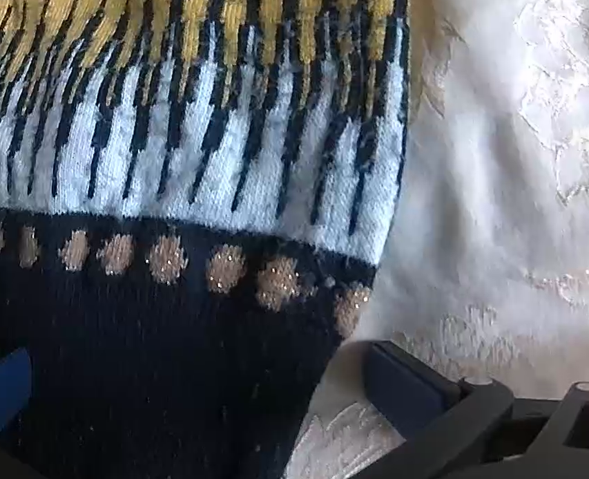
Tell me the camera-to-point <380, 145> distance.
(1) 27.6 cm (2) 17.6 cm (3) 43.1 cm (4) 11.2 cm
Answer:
4
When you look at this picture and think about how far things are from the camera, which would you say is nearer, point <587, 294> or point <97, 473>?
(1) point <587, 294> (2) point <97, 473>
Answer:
1
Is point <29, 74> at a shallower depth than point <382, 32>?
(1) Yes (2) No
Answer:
2
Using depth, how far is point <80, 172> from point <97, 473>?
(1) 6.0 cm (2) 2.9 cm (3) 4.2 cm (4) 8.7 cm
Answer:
4
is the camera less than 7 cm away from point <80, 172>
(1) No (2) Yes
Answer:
1
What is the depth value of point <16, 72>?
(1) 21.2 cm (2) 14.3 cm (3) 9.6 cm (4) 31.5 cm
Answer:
2
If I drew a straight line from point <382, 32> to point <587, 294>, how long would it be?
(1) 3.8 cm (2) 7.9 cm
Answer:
2
